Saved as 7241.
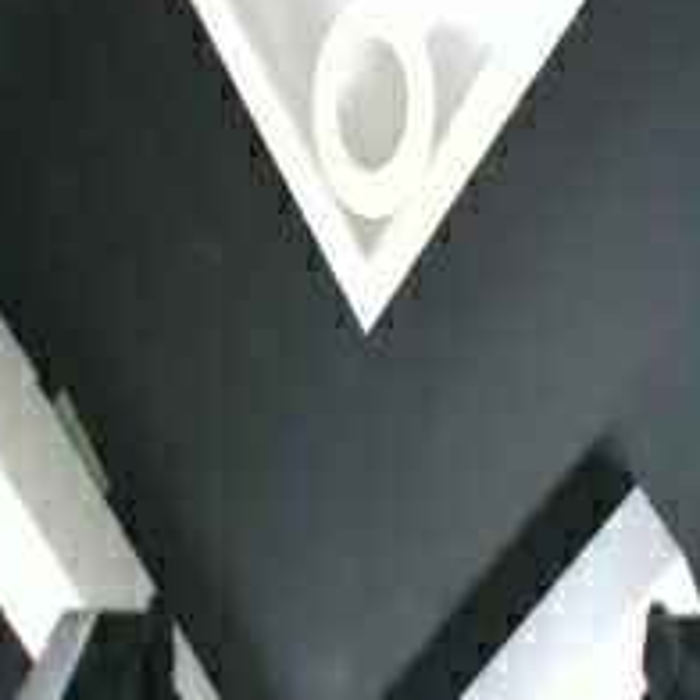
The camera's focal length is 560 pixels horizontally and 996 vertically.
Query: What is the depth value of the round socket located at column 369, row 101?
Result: about 17.8 cm
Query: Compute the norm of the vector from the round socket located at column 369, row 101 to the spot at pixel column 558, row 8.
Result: about 5.8 cm
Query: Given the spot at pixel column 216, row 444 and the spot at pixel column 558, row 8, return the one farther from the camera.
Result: the spot at pixel column 216, row 444
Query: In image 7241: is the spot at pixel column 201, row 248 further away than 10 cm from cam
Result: yes
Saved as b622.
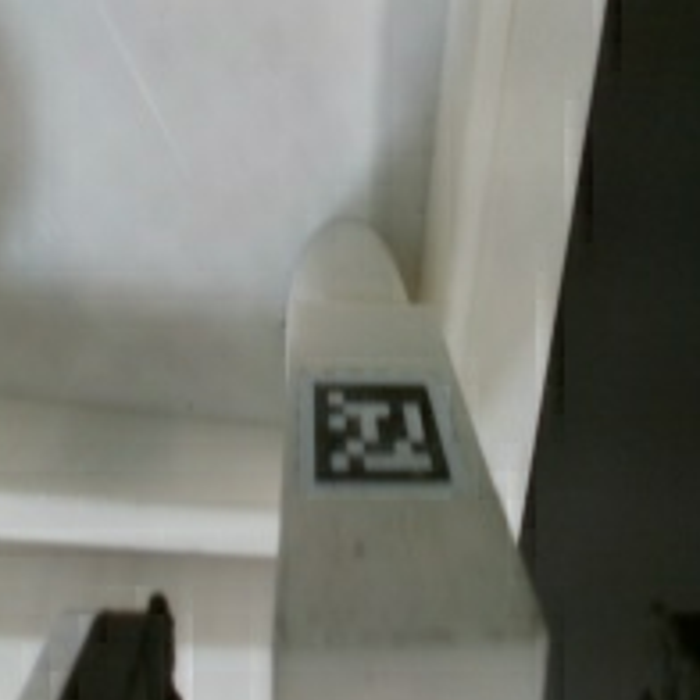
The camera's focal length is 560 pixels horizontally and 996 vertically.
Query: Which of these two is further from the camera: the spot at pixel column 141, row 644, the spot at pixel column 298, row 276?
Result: the spot at pixel column 298, row 276
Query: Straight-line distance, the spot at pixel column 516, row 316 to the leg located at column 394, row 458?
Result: about 5.8 cm
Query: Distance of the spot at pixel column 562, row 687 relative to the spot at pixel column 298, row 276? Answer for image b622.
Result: about 12.9 cm
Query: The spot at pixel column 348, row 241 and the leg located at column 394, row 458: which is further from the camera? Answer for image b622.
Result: the spot at pixel column 348, row 241
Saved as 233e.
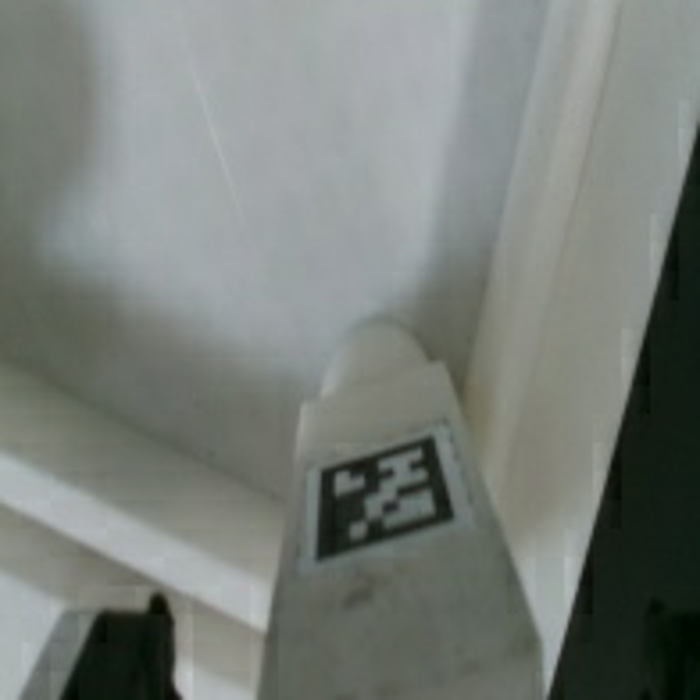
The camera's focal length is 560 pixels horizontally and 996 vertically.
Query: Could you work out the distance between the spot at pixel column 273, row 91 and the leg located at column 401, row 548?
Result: about 8.4 cm
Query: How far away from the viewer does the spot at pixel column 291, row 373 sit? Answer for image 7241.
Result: about 19.4 cm
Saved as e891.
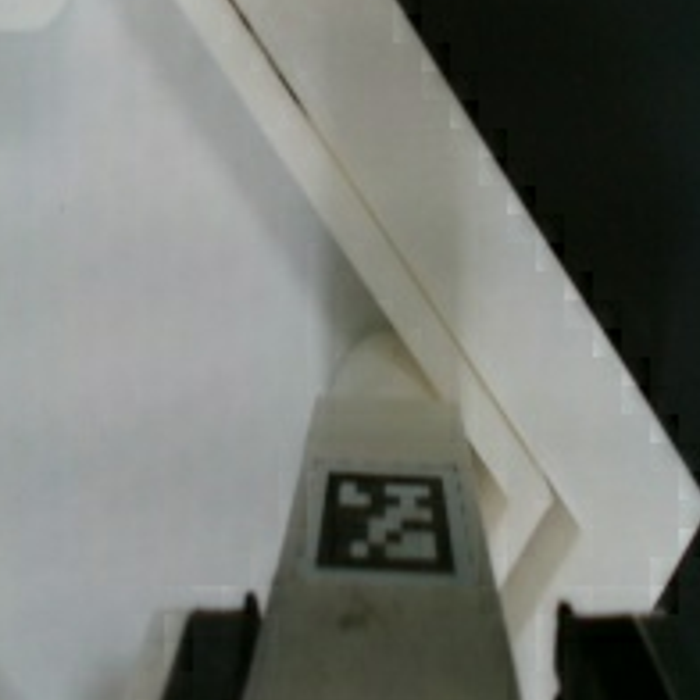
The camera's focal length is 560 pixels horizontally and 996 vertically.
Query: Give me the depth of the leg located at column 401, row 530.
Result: about 8.7 cm
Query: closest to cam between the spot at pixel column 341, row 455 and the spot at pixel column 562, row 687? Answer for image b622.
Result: the spot at pixel column 341, row 455
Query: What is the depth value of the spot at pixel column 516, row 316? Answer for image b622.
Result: about 13.4 cm
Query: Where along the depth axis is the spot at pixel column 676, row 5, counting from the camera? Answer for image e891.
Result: about 13.3 cm
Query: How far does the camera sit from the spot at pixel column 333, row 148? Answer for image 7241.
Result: about 15.5 cm
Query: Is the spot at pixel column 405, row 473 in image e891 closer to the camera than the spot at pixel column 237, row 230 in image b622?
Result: yes
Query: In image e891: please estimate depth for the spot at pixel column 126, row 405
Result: about 15.5 cm
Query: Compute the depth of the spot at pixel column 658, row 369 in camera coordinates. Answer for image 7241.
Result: about 19.4 cm
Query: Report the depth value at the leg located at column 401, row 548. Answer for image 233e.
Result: about 7.7 cm
